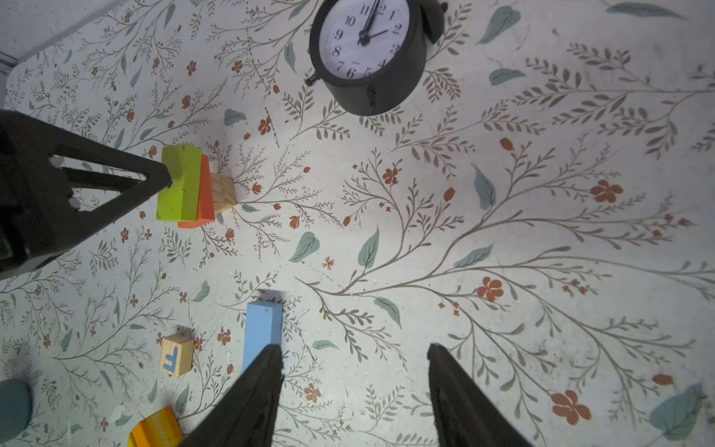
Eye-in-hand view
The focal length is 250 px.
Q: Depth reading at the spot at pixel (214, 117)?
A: about 28 centimetres
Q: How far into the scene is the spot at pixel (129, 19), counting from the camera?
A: about 36 centimetres
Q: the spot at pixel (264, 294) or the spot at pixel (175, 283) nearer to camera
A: the spot at pixel (264, 294)
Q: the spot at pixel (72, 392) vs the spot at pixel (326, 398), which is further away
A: the spot at pixel (72, 392)
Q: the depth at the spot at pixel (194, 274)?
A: about 27 centimetres
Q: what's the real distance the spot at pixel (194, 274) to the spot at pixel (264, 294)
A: about 9 centimetres
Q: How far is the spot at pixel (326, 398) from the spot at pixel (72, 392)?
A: about 37 centimetres
